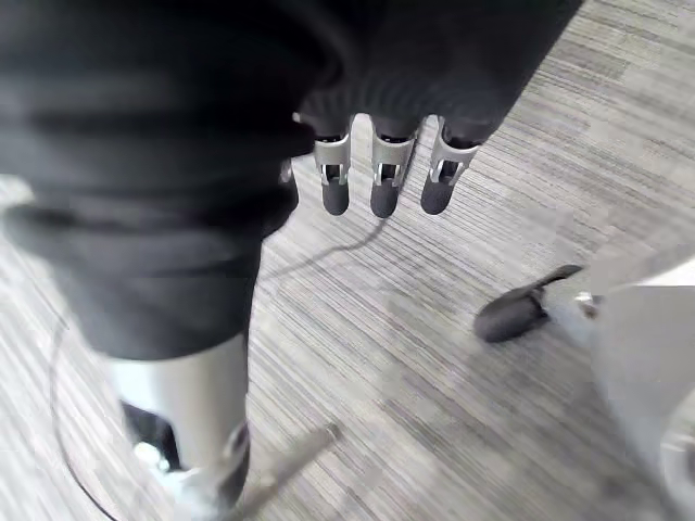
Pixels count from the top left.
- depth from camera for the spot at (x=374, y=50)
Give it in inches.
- 2.6 inches
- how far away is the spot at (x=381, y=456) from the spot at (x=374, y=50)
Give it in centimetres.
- 65.8 centimetres
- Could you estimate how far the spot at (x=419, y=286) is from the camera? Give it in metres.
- 0.605 metres
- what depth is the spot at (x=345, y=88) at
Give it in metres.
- 0.077 metres
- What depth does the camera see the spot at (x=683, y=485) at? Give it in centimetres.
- 14.6 centimetres
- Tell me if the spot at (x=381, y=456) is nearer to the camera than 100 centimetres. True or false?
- true
